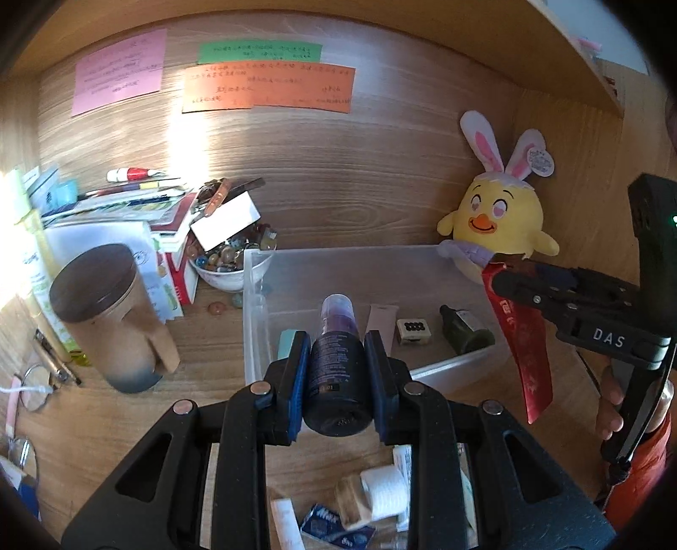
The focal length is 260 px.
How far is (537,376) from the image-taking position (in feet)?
0.45

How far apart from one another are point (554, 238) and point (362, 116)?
352mm

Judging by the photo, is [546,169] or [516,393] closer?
[516,393]

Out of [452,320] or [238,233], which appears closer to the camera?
[452,320]

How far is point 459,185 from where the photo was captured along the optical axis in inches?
15.69

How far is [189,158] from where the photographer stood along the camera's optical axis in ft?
0.85

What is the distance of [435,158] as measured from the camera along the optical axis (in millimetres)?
358

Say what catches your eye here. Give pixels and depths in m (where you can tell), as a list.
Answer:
- dark spray bottle [336,372]: 0.086 m
- wooden desk [105,423]
- lidded tan mug [110,317]
- white roll [383,490]: 0.119 m
- clear plastic bin [253,321]
- dark little bottle [465,330]: 0.242 m

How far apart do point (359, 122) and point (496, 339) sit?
0.31m

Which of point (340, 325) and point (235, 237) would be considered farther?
point (235, 237)

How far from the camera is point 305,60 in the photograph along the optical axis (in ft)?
0.75

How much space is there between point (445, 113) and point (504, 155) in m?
0.16

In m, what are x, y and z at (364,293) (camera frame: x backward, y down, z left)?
(-0.315, 0.024, -0.032)

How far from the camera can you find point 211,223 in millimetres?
246

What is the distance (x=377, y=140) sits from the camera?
32.1 cm

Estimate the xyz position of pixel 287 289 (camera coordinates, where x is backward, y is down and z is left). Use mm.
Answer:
(-281, 17, 56)

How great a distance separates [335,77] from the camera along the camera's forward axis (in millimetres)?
253

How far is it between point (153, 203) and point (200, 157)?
11.3 centimetres
